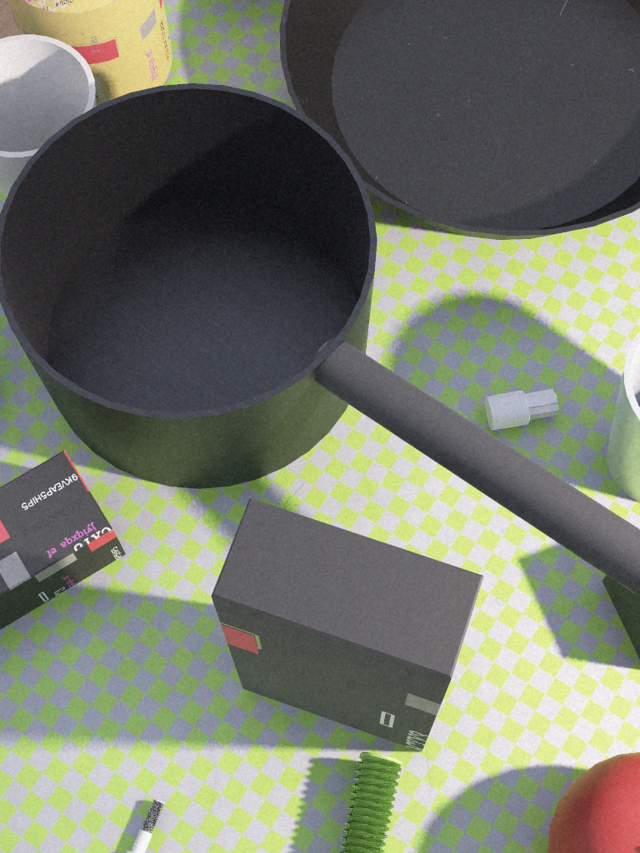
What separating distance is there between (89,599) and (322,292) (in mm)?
194

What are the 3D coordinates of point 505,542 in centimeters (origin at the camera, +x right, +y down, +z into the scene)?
(8.8, 5.5, 62.6)

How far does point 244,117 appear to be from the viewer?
62.6 cm

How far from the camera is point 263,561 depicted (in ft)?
1.483

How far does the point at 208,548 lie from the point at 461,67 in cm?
30.5

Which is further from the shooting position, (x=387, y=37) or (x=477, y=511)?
(x=387, y=37)

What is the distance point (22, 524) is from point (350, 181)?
0.706 ft

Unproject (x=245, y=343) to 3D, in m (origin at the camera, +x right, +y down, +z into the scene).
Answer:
(-0.038, -0.042, 0.663)

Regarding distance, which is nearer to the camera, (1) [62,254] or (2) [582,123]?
(1) [62,254]

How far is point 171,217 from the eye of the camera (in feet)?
2.268

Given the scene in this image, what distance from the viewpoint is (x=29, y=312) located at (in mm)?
627

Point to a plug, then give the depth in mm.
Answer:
[519, 407], 637 mm

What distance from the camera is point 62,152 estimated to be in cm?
61.3

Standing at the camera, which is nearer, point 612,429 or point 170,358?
point 612,429

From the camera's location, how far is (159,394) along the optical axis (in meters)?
0.653

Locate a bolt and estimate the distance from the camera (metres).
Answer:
(147, 828), 0.572 metres

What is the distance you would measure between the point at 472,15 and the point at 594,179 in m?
0.124

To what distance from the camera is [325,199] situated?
2.118 feet

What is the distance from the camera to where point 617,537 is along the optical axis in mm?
500
